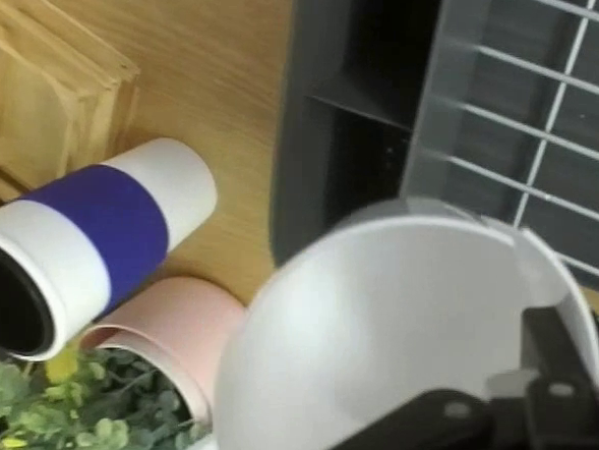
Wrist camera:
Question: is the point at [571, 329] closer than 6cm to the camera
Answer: No

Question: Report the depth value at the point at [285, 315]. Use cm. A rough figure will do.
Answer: 19cm

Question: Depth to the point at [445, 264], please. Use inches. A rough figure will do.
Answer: 7in

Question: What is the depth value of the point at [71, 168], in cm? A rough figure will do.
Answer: 55cm

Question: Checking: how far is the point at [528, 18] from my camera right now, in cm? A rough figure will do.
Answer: 36cm

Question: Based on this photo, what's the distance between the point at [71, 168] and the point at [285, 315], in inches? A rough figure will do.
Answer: 16in

